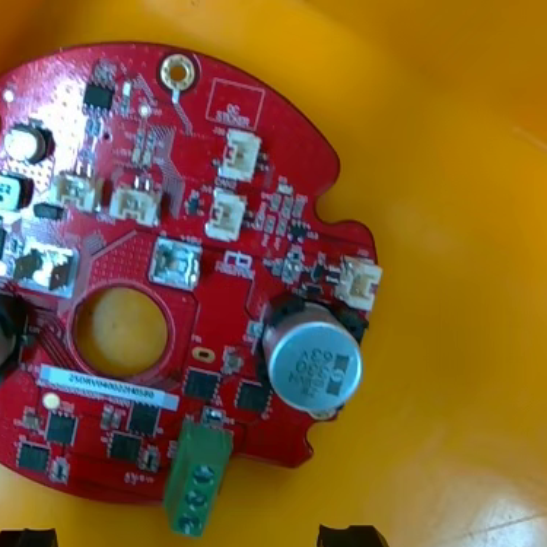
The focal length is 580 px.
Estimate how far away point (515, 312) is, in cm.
12.0
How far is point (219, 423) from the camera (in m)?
0.12
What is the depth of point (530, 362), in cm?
12.1
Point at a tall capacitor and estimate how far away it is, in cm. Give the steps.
Pixel: (317, 362)
Opposite edges: (273, 324), (349, 399)
Apparent size = sqrt((349 - 273)^2 + (399 - 324)^2) = 107 px
Physical size: about 1.8 cm
Distance = focal length * physical size / apparent size = 580 * 1.8 / 107 = 9.8 cm
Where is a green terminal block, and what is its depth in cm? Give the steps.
Pixel: (194, 487)
Opposite edges: (182, 533), (210, 425)
Apparent size = sqrt((210 - 182)^2 + (533 - 425)^2) = 112 px
Physical size: about 2.0 cm
Distance = focal length * physical size / apparent size = 580 * 2.0 / 112 = 10.4 cm
